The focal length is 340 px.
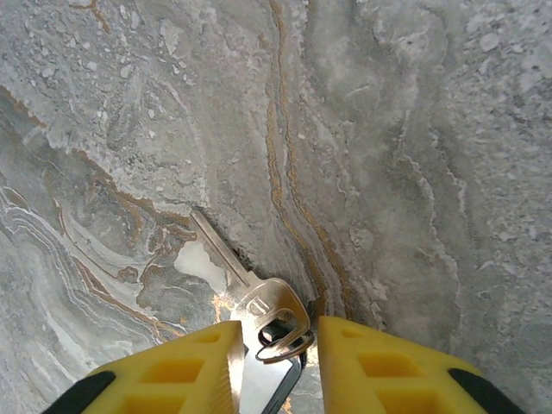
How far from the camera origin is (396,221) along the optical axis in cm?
9.3

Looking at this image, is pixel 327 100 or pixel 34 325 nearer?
pixel 327 100

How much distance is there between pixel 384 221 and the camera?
9.4cm

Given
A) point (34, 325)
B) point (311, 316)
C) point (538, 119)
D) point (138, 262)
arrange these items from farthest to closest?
point (34, 325) > point (138, 262) > point (311, 316) > point (538, 119)

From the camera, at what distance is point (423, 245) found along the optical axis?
91 mm

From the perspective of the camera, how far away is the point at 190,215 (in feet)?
0.376

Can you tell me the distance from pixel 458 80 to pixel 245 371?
0.353 feet

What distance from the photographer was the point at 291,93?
0.324ft

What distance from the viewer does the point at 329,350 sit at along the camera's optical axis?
76mm

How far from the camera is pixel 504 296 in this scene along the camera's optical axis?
0.085m

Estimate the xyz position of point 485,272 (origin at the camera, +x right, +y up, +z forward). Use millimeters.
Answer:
(54, -17, 86)

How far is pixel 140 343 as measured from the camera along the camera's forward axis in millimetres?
129

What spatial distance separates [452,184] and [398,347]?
0.143 feet

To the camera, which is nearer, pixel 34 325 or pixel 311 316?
pixel 311 316

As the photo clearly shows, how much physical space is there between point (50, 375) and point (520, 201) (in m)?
0.190

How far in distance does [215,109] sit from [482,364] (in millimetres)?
106

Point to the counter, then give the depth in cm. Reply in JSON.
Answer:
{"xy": [415, 173], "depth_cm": 9.0}

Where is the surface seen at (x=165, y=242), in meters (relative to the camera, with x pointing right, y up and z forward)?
(-0.040, -0.013, 0.120)

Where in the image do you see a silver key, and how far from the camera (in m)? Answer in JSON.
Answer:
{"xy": [259, 302], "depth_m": 0.108}
